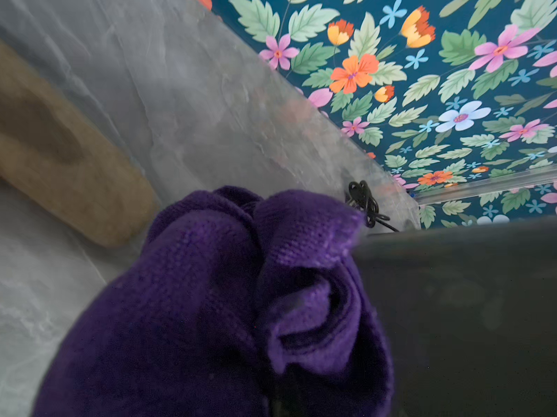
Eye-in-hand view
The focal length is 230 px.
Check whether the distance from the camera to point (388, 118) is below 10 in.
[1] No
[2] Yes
[1]
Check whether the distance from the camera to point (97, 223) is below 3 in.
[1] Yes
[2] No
[2]
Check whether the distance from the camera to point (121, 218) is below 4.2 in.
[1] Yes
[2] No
[2]
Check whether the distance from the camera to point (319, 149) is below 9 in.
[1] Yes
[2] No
[2]
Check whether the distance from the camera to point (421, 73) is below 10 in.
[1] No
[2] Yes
[1]
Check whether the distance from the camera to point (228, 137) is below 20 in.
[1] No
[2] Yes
[2]
